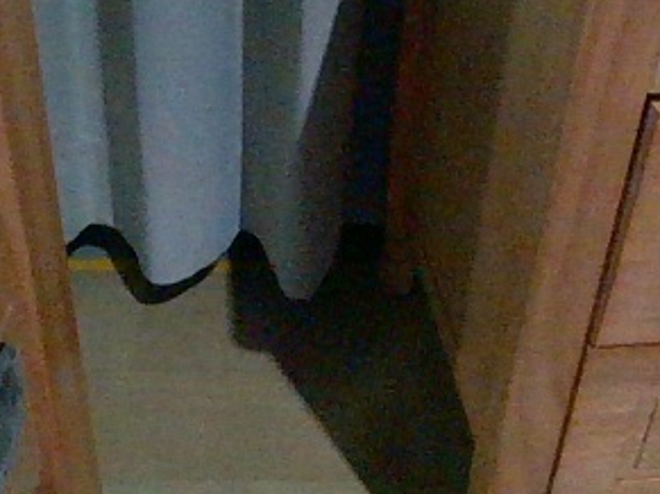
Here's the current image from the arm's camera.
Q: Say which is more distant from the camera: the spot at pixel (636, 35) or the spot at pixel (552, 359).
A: the spot at pixel (552, 359)
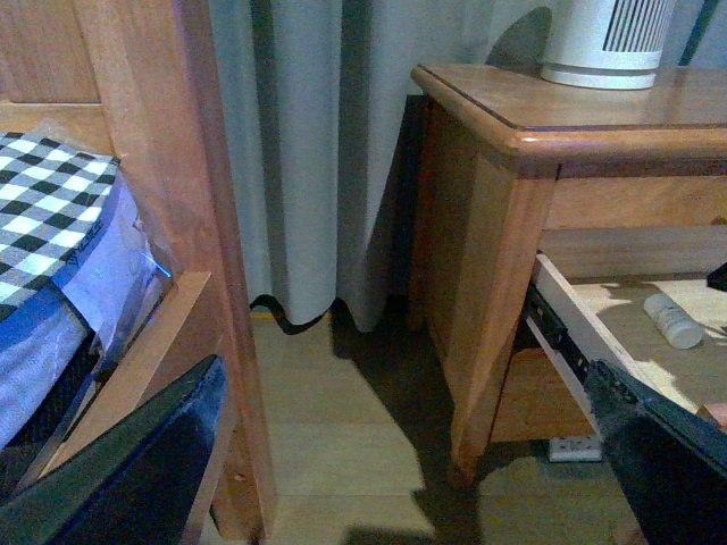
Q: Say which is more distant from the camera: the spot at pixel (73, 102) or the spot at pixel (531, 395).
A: the spot at pixel (531, 395)
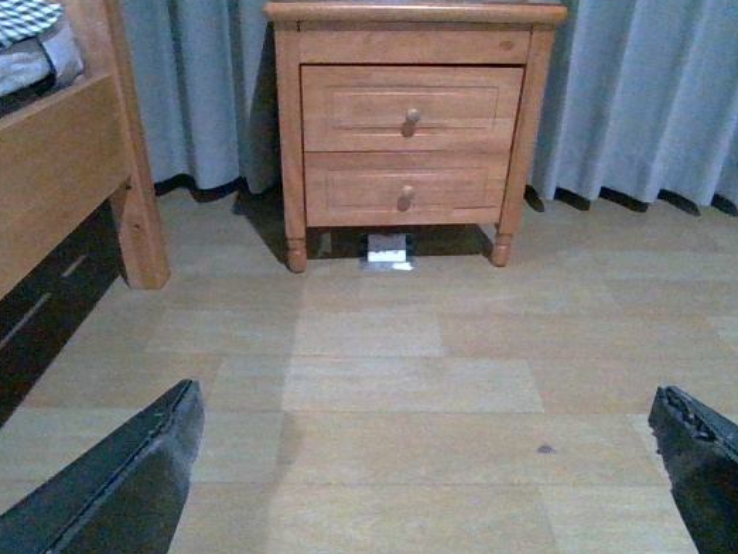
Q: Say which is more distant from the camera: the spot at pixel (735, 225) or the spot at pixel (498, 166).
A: the spot at pixel (735, 225)
